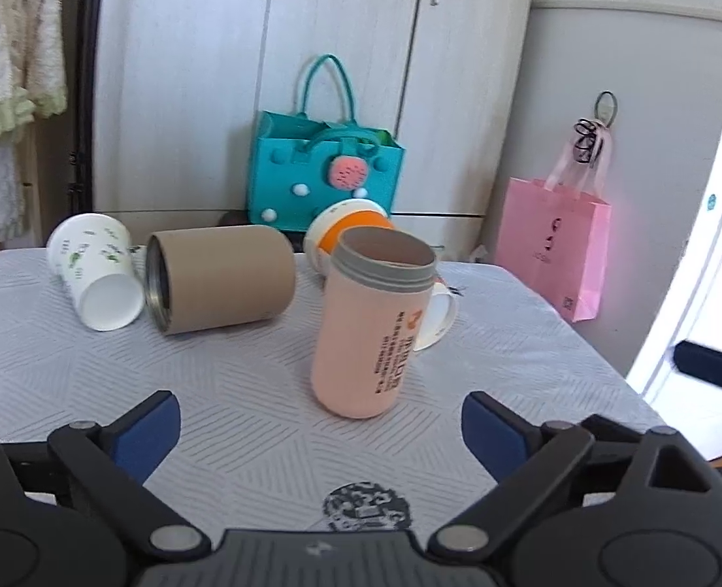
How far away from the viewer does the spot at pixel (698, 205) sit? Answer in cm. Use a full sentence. In camera coordinates, the spot at pixel (698, 205) has a depth of 73 cm.
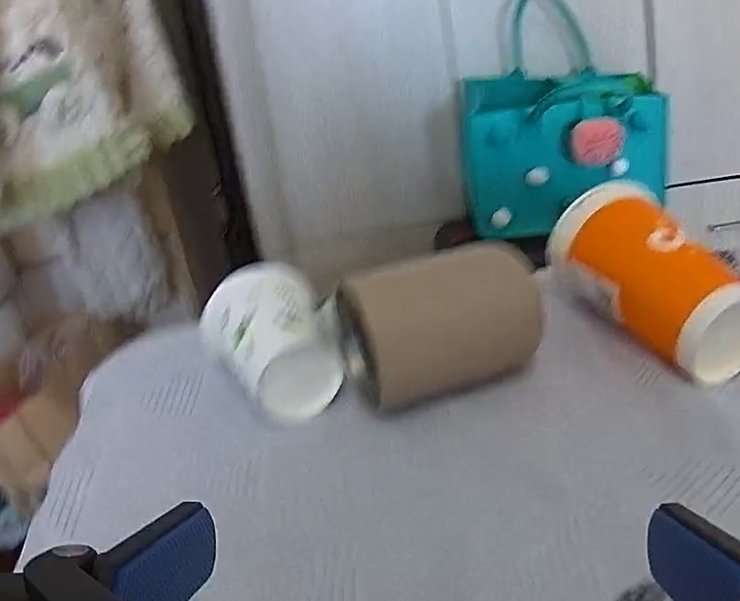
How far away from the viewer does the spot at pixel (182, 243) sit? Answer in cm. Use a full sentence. In camera coordinates, the spot at pixel (182, 243) has a depth of 125 cm.
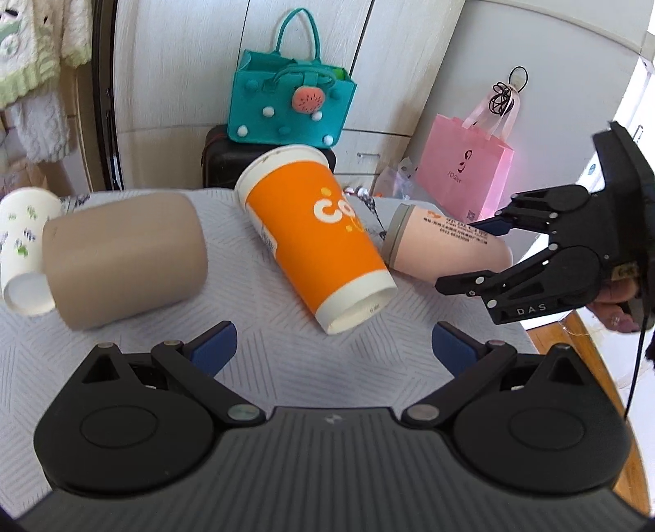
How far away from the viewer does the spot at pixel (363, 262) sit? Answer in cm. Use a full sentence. In camera coordinates, the spot at pixel (363, 262) has a depth of 19 cm.
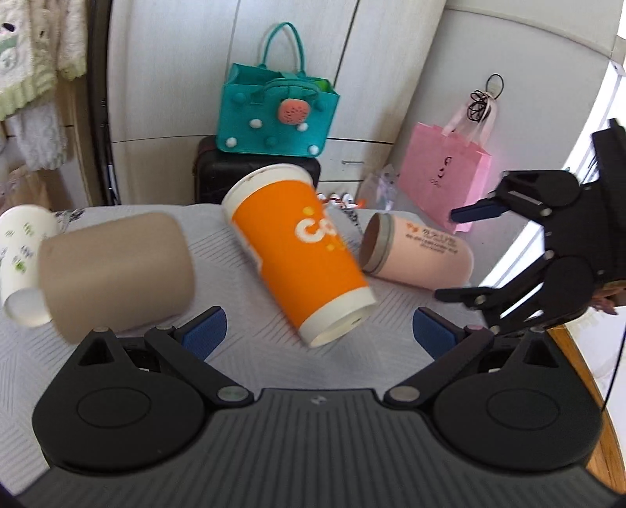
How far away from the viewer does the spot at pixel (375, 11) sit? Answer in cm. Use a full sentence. In camera coordinates, the spot at pixel (375, 11) has a depth of 69 cm.
